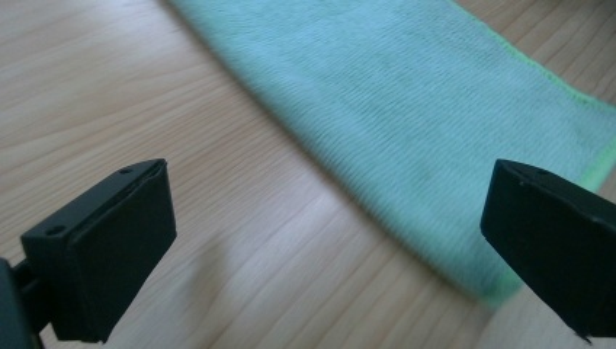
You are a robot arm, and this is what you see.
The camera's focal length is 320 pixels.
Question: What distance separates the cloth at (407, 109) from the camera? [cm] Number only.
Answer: 14.6

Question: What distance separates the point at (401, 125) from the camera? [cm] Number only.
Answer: 14.1

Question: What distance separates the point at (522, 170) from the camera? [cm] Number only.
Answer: 7.3

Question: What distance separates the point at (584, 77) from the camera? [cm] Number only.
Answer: 16.8

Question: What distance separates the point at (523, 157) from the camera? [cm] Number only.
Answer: 13.0

